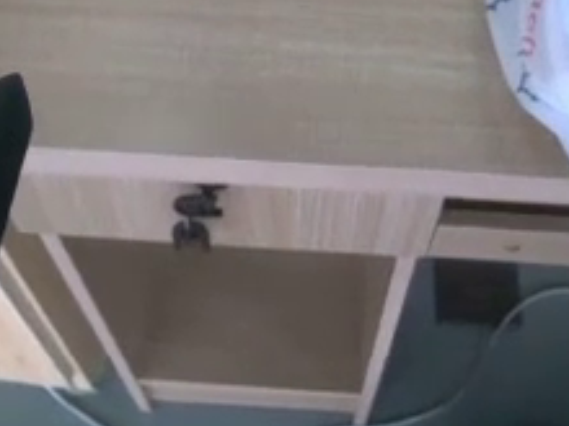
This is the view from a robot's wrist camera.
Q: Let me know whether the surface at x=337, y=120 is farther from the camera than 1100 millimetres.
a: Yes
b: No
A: b: No
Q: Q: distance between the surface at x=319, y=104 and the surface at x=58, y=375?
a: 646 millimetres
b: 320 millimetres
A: a: 646 millimetres
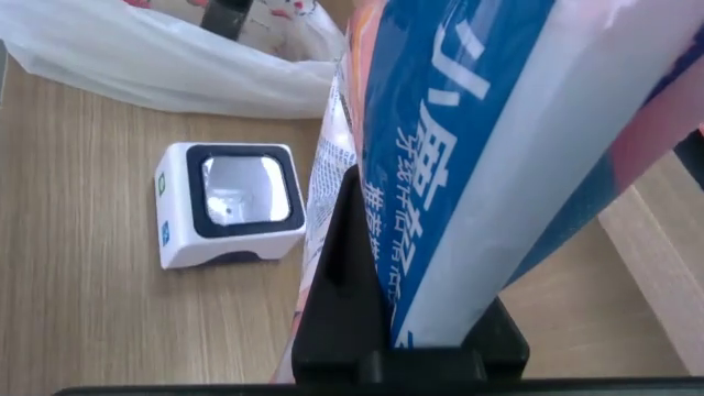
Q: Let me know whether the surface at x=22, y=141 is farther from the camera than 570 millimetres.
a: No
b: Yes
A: a: No
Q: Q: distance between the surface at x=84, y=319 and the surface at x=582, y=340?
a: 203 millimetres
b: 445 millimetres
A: b: 445 millimetres
